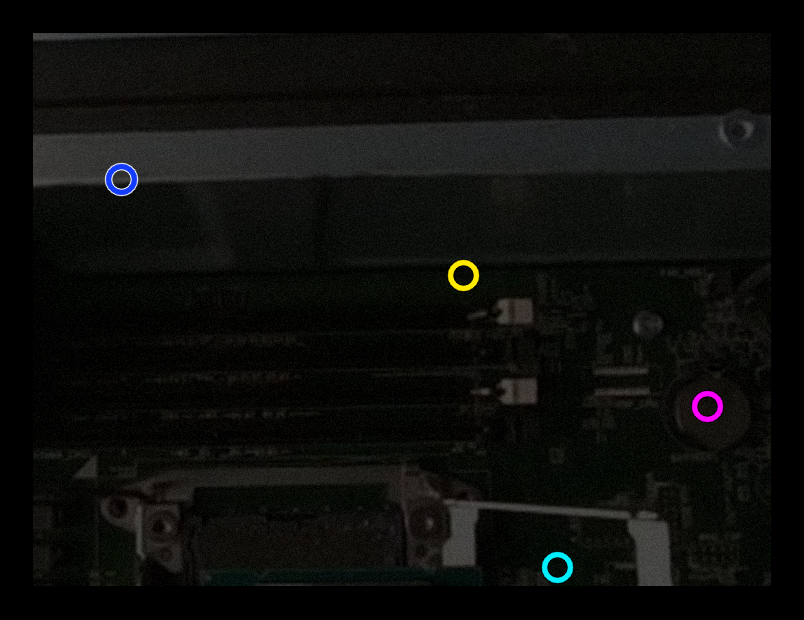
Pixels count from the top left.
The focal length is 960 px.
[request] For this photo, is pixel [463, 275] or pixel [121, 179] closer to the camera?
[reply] Checking pixel [463, 275] against pixel [121, 179], the one with less depth is pixel [121, 179].
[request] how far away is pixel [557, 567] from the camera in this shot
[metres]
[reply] Measured from the camera, pixel [557, 567] is 0.265m away.
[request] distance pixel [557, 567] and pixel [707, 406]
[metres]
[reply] The estimated distance from pixel [707, 406] to pixel [557, 567] is 0.059m.
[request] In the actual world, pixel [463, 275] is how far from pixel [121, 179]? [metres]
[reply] The direct distance between pixel [463, 275] and pixel [121, 179] works out to 0.161m.
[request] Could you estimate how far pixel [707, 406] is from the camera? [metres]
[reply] As far as I can tell, pixel [707, 406] is 0.267m from the camera.
